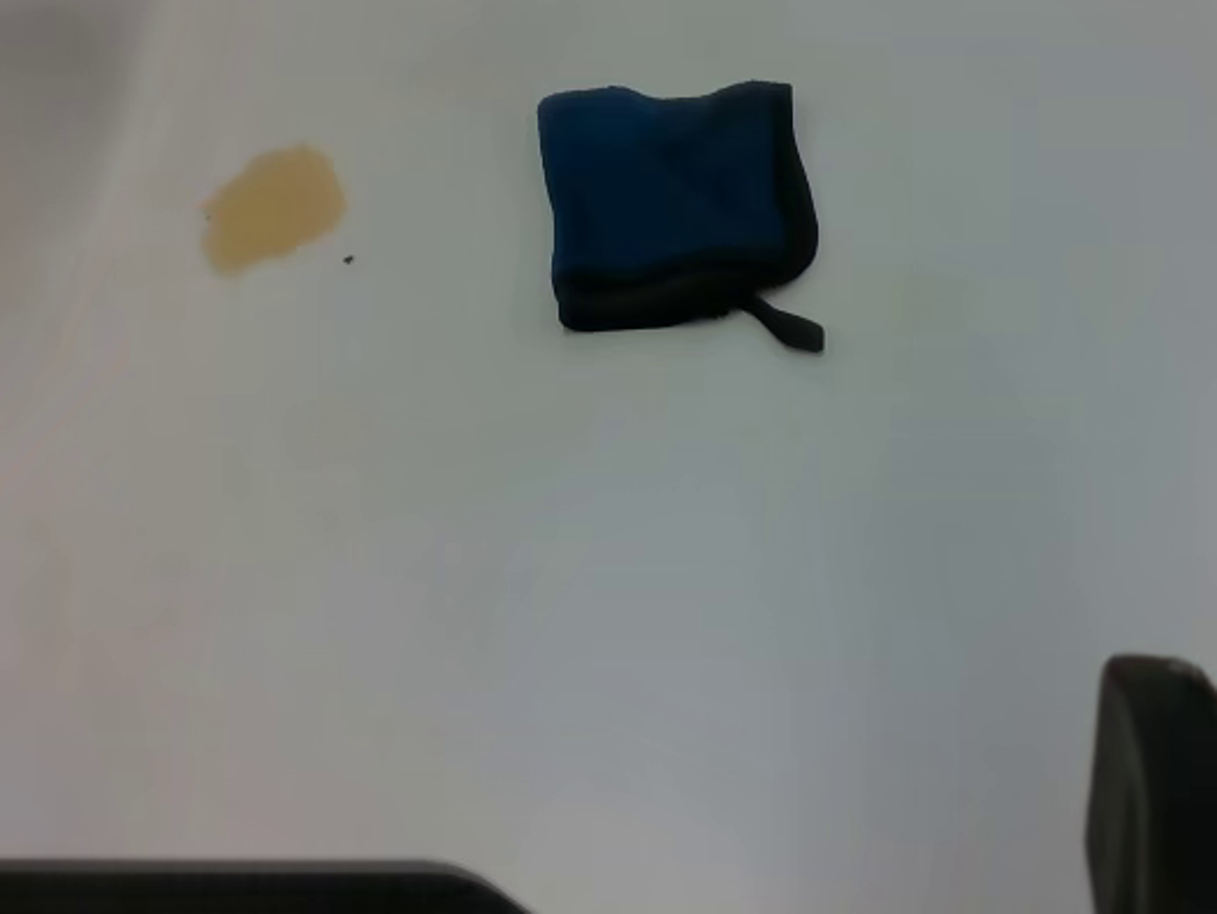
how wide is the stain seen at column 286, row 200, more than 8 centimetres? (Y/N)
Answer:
N
